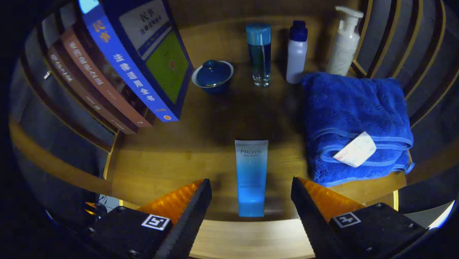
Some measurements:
Prompt: Before I do anything, I need to know how wide the blue-and-white tube located at x=251, y=179 is. (Unit: inches)
Response: 1.6

Prompt: Okay, the blue lidded bowl located at x=213, y=74 versus the wooden countertop located at x=166, y=161: which one's closer to the camera?
Response: wooden countertop

